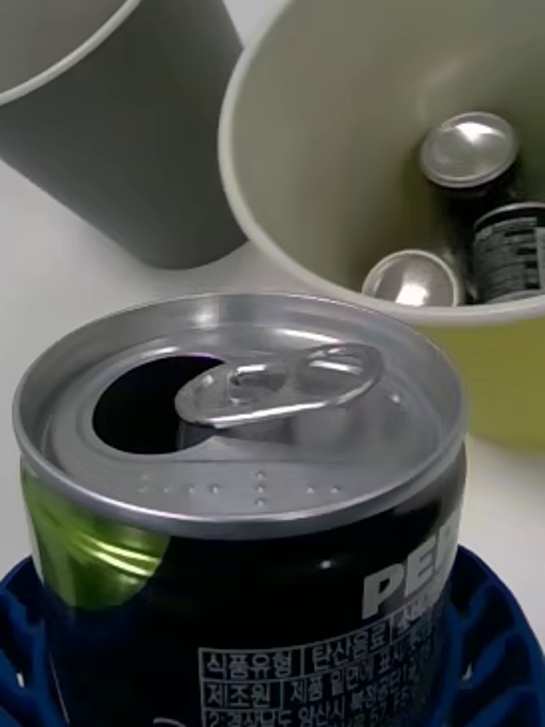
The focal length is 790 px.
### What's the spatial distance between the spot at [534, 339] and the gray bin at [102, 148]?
The estimated distance from the gray bin at [102, 148] to the spot at [534, 339] is 28.8 cm.

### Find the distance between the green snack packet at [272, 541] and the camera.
I can't answer that: there isn't a green snack packet in the photo.

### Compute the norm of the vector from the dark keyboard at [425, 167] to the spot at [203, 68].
I don't see a dark keyboard.

